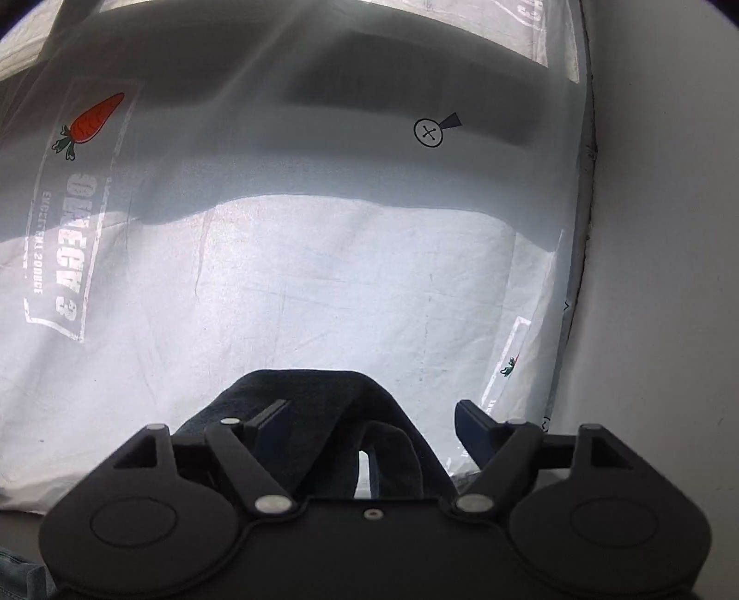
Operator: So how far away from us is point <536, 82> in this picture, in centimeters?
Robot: Looks like 26.3 centimeters.
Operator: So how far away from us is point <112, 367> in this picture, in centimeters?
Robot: Looks like 22.2 centimeters.
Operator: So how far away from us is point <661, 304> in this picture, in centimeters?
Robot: Looks like 27.1 centimeters.
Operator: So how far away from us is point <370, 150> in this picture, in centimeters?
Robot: Looks like 24.2 centimeters.
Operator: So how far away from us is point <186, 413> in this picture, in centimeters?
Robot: Looks like 26.4 centimeters.
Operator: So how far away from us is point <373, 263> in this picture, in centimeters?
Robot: Looks like 27.3 centimeters.
